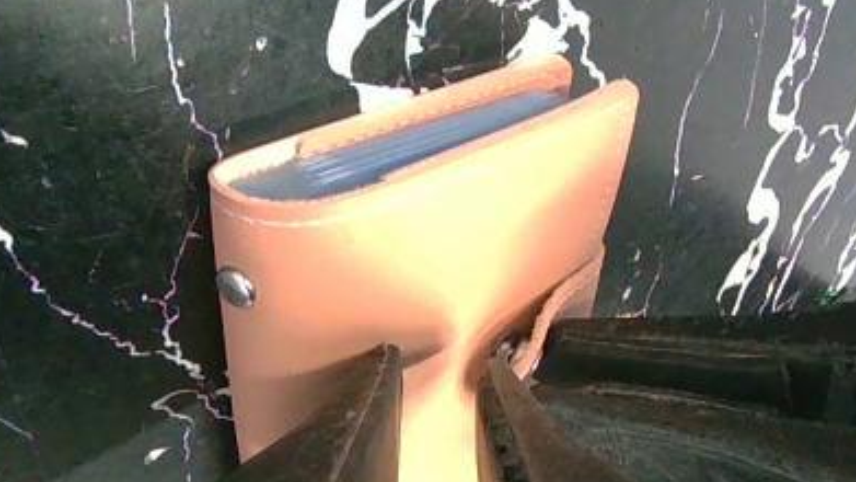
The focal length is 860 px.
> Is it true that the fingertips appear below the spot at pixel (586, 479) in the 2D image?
No.
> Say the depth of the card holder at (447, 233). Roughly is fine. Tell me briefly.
The camera sees the card holder at (447, 233) at a depth of 14 centimetres.
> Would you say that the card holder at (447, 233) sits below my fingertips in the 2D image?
No.
